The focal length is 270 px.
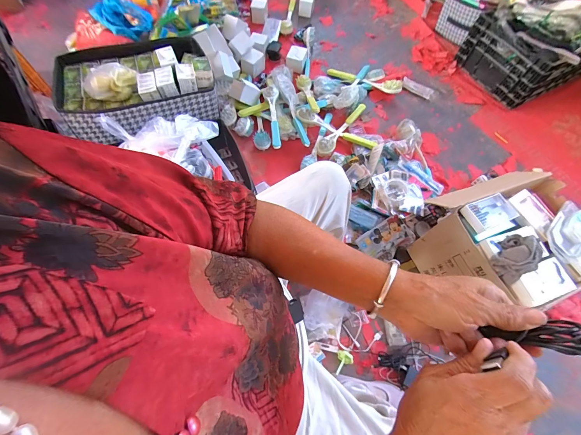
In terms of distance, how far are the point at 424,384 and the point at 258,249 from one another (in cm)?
18.8

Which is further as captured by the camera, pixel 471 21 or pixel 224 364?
pixel 471 21

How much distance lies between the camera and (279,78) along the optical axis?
3.900 feet

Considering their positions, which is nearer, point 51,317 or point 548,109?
point 51,317

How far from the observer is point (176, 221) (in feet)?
0.710

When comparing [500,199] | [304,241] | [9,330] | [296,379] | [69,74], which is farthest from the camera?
[69,74]

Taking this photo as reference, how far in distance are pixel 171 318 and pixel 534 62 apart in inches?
64.30

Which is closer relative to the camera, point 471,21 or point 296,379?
point 296,379

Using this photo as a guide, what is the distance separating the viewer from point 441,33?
1.535 meters

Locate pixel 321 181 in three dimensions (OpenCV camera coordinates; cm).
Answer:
(6.0, -7.1, 53.7)

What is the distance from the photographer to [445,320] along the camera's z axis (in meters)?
0.223

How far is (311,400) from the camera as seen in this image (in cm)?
43.1

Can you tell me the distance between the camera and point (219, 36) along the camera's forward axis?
4.183 ft

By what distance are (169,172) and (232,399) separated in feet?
0.671

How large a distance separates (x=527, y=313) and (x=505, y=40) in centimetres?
151.1

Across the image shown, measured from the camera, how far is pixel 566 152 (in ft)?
3.860

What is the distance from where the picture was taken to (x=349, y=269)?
0.260 m

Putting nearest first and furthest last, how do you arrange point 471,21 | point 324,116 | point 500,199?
point 500,199, point 324,116, point 471,21

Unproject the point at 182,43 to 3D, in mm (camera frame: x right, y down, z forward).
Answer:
(-341, -551, 876)

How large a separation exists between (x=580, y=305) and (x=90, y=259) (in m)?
1.333

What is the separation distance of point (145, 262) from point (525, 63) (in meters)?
1.638

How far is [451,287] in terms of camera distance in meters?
0.229

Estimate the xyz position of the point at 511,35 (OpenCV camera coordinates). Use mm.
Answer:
(970, -800, 1192)
